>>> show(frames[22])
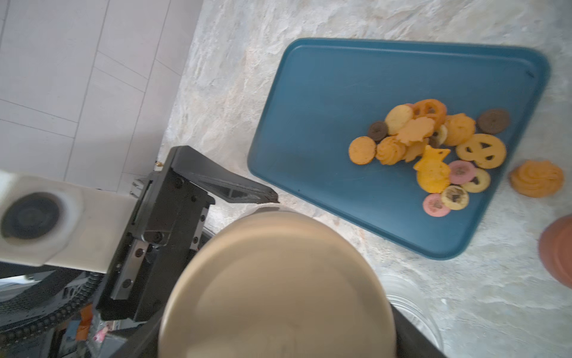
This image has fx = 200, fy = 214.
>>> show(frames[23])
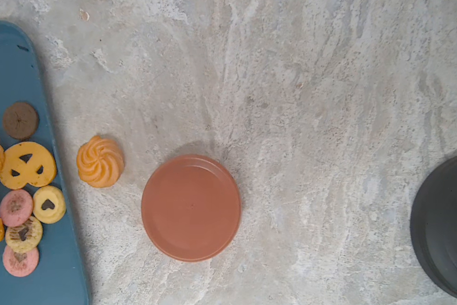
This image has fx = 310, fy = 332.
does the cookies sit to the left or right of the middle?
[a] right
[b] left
[b] left
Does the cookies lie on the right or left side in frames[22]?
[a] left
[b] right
[b] right
